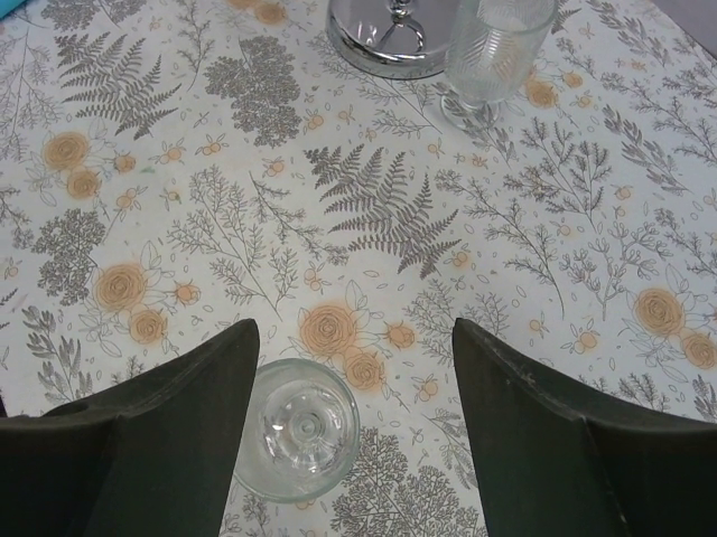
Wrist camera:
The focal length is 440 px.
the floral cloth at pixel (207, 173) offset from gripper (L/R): left by 13 cm
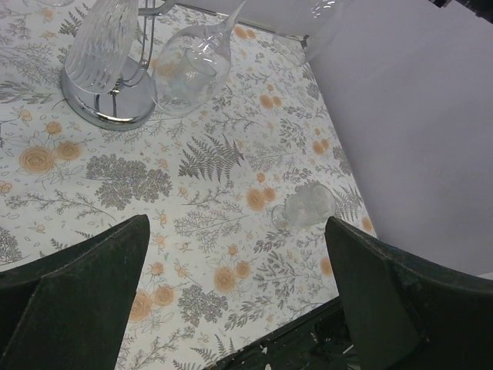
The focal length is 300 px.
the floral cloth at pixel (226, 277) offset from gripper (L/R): left by 2 cm
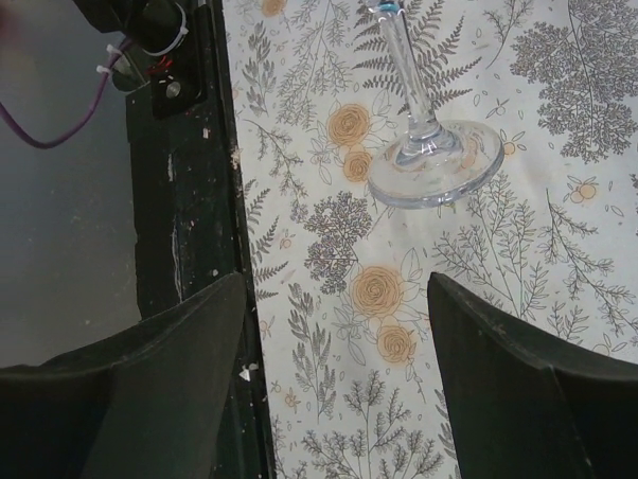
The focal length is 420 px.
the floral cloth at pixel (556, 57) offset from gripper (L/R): right by 16 cm
